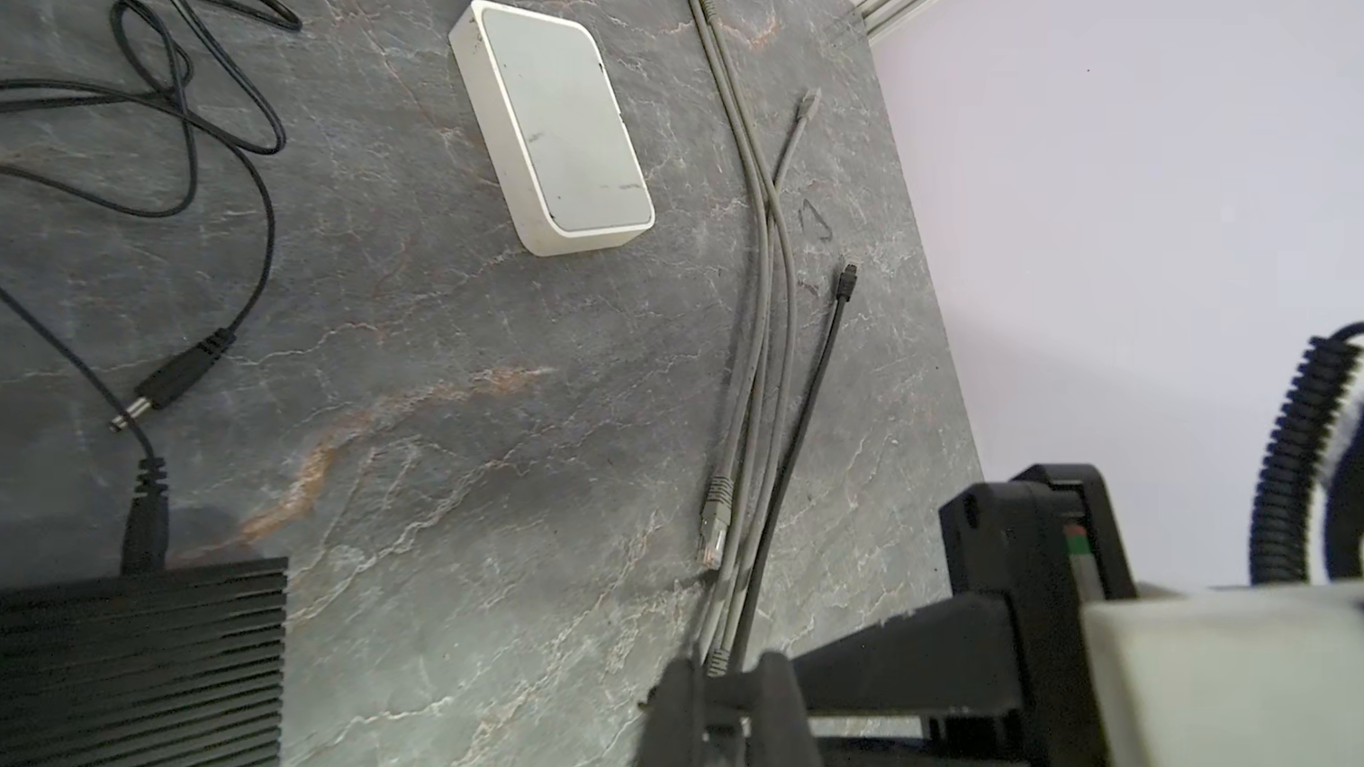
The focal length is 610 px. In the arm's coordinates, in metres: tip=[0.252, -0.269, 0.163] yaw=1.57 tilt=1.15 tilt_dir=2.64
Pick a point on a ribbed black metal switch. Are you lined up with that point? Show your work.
Ribbed black metal switch: at (71, 707)
Where the gripper would land if it went straight down: (344, 690)
Gap right in the image: about -0.062 m
Gap up in the image: about -0.002 m
Image right, in the arm's axes = (cos(yaw), sin(yaw)) = (cos(1.57), sin(1.57)) = (0.001, 1.000)
Image up, in the arm's axes = (-sin(yaw), cos(yaw)) = (-1.000, 0.001)
Move = gap right * image right + gap up * image up = -0.062 * (0.001, 1.000) + (-0.002) * (-1.000, 0.001) = (0.002, -0.062) m
New position = tip + move = (0.252, -0.269) + (0.002, -0.062) = (0.254, -0.331) m
Length of the move = sqrt(0.002^2 + (-0.062)^2) = 0.062 m
Lined up (within 0.02 m)? 0.062 >= 0.02, so no
